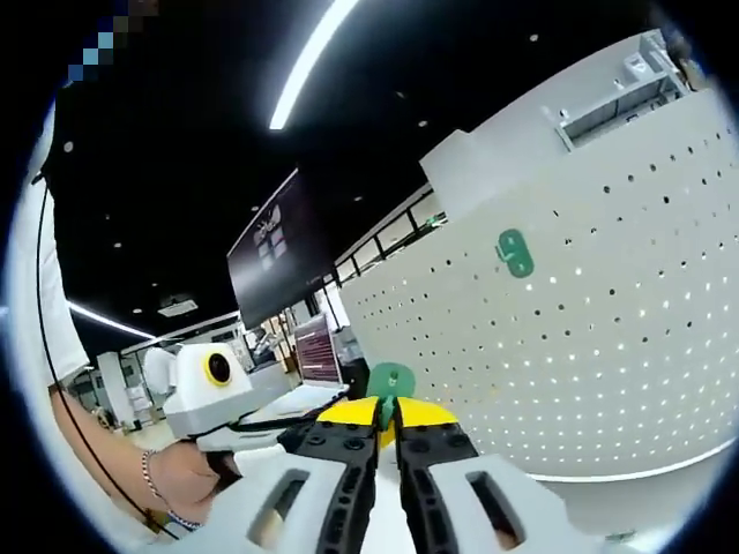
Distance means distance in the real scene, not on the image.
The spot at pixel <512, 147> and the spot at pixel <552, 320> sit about 2.71 metres from each other.
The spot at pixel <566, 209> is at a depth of 0.15 metres.
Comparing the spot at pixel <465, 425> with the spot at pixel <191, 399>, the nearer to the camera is the spot at pixel <191, 399>.
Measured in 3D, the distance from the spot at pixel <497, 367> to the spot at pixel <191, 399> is 0.29 metres.
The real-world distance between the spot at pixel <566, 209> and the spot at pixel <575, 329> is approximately 0.11 metres.
